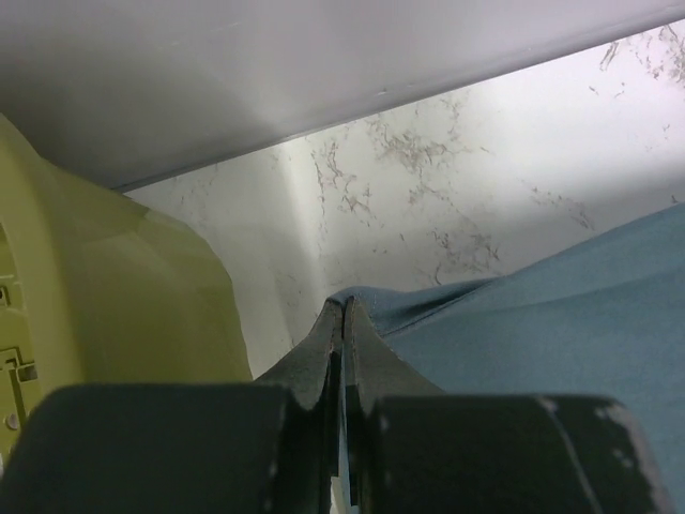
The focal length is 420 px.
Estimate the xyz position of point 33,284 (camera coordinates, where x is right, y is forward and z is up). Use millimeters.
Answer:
(-61, 80, -5)

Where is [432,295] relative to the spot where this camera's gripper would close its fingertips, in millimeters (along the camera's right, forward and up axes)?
(50, 93, -2)

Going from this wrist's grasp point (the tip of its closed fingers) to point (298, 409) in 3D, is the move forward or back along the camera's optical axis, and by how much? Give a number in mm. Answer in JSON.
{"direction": "back", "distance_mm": 108}

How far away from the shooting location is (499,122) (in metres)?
0.247

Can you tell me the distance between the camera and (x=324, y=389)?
7.8cm

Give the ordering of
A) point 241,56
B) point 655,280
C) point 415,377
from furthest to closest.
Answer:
point 655,280 > point 241,56 > point 415,377

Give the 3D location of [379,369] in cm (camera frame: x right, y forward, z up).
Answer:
(0.6, 8.6, -2.3)

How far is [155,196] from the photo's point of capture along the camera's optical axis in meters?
0.266

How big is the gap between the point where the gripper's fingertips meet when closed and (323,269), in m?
0.105

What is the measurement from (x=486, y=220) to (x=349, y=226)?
0.081 meters

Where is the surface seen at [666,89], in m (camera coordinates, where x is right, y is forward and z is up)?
(0.183, 0.239, 0.098)

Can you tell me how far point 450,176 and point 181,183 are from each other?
0.548 feet

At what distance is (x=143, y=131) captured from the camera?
216 millimetres

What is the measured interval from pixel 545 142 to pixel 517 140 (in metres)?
0.016

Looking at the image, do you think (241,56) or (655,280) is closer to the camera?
(241,56)

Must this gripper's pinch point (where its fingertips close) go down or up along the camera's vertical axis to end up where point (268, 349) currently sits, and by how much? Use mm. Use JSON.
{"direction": "down", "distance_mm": 36}

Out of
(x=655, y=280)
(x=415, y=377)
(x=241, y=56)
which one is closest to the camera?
(x=415, y=377)

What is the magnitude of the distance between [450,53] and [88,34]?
0.545ft

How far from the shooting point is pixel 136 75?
17.2cm

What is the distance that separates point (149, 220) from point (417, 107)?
16.5 centimetres

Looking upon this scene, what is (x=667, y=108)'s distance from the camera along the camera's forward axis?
0.782ft

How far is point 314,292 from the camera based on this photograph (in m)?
0.253

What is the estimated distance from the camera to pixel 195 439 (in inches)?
1.24

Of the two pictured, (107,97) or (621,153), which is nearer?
(107,97)

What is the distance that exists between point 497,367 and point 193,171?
8.56 inches

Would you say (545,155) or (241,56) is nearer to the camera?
(241,56)

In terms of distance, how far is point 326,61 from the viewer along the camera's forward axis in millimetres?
198
